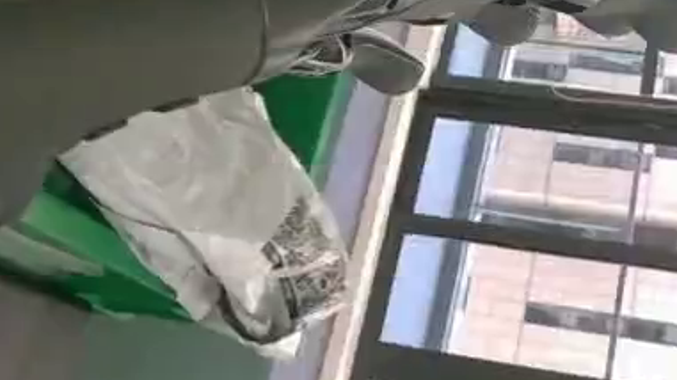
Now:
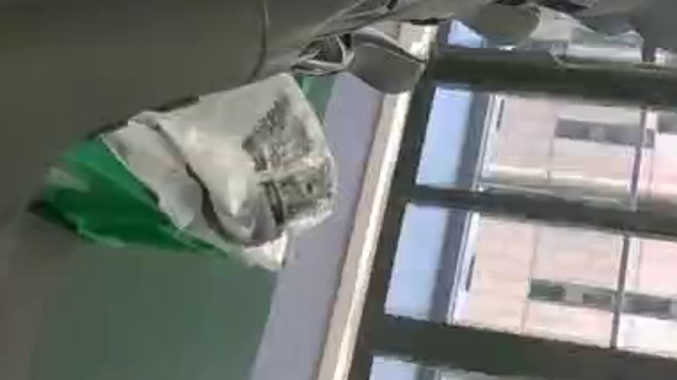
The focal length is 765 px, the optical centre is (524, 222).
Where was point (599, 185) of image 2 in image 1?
[597, 210]
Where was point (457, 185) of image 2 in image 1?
[454, 214]
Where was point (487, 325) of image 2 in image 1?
[483, 354]
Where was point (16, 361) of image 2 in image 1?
out of view
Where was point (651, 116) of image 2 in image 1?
[648, 144]
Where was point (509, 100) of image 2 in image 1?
[507, 127]
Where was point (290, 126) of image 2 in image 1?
[308, 229]
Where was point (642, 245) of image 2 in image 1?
[639, 272]
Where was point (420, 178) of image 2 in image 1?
[418, 207]
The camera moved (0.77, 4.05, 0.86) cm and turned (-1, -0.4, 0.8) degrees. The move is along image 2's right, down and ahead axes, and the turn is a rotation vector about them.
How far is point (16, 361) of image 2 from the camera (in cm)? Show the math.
In image 1: out of view, so can't triangulate
Estimated depth ≈ 40.6 cm
